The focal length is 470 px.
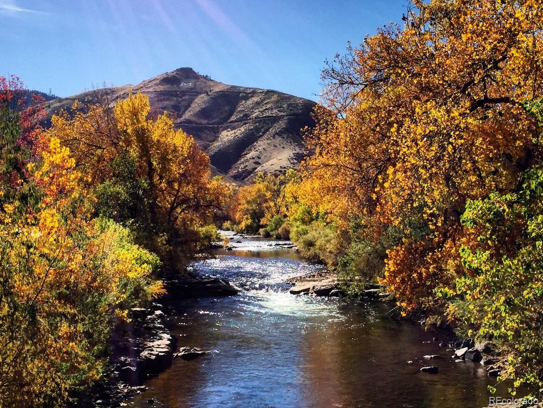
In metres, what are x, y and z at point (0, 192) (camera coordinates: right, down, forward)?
(-4.60, -0.20, 7.96)

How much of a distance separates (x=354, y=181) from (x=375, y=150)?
370 cm

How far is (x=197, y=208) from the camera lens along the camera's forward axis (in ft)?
122

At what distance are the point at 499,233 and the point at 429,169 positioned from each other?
108 inches

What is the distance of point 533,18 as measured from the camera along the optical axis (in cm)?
1092

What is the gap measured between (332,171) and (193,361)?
11099 millimetres

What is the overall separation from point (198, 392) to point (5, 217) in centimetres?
912

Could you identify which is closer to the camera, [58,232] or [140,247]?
[58,232]

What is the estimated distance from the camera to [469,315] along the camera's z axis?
14.2 metres

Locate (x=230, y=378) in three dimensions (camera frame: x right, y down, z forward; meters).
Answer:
(-1.46, 6.21, 16.67)

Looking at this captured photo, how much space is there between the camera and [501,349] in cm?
1580

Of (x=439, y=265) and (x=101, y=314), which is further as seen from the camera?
(x=439, y=265)

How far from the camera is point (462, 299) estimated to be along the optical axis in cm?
1809

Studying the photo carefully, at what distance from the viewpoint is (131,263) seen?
17.4 metres

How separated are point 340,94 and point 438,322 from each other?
419 inches

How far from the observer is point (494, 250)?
1180cm

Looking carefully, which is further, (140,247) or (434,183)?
(140,247)

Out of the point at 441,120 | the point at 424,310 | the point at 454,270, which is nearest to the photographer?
the point at 441,120

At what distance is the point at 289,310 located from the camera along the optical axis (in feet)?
88.1

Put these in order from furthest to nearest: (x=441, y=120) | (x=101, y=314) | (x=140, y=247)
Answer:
(x=140, y=247)
(x=101, y=314)
(x=441, y=120)

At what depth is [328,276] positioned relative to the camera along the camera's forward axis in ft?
120

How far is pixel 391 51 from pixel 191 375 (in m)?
13.7

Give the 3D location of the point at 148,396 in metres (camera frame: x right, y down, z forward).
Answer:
(-3.86, 6.03, 14.73)
